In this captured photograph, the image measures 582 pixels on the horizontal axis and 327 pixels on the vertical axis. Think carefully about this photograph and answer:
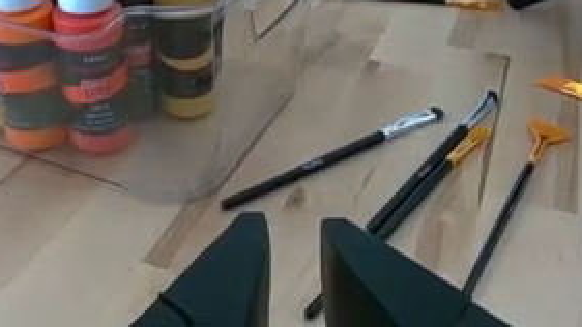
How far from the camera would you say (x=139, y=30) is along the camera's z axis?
0.311m

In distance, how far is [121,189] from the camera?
32.4cm

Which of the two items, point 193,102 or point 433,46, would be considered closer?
point 193,102

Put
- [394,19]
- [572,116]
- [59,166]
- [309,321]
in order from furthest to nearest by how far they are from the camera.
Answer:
1. [394,19]
2. [572,116]
3. [59,166]
4. [309,321]

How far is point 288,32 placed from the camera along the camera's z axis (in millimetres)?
402

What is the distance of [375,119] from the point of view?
0.399 meters

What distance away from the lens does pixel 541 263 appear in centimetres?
31.4

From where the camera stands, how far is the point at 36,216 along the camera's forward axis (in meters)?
0.310

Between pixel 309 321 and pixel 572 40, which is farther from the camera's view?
pixel 572 40

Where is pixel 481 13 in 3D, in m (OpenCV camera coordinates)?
(0.144, -0.115, 0.520)

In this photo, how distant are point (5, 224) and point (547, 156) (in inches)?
11.27

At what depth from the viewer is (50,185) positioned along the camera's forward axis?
328 mm

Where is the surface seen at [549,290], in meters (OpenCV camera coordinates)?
(0.110, 0.054, 0.301)

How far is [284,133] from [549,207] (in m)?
0.143

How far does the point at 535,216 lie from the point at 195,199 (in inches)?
6.54

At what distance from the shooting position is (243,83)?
1.249ft

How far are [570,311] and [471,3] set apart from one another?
30.4 cm
